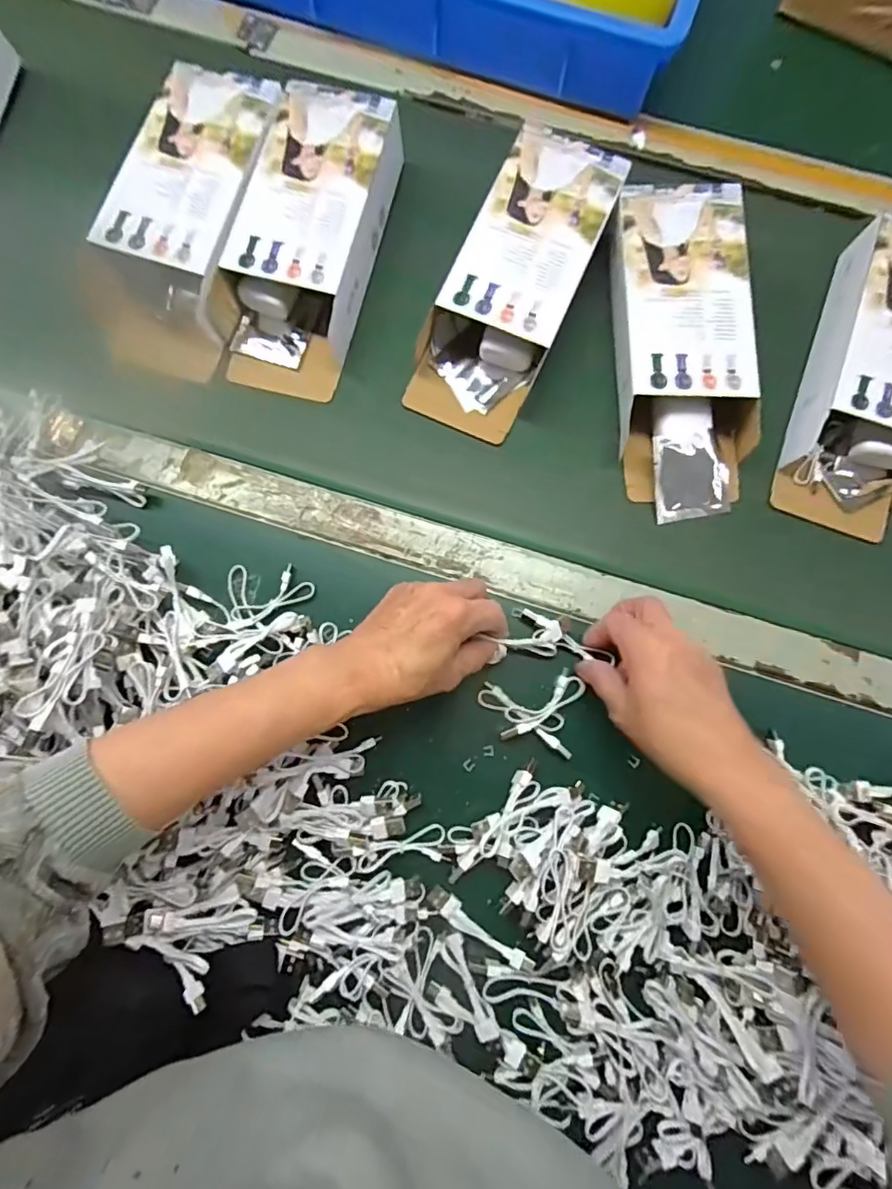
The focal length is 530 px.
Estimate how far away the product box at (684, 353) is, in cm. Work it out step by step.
Endpoints: (675, 185), (694, 518)
Real size ~ 27.2 cm
Size in pixels = sqrt((694 - 675)**2 + (518 - 185)**2) = 334 px
Depth = focal length * real size / size in pixels = 530 * 27.2 / 334 = 43.2 cm
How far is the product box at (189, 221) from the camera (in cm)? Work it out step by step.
Endpoints: (204, 69), (138, 369)
Real size ~ 26.0 cm
Size in pixels = sqrt((204 - 138)**2 + (369 - 69)**2) = 307 px
Depth = focal length * real size / size in pixels = 530 * 26.0 / 307 = 44.9 cm
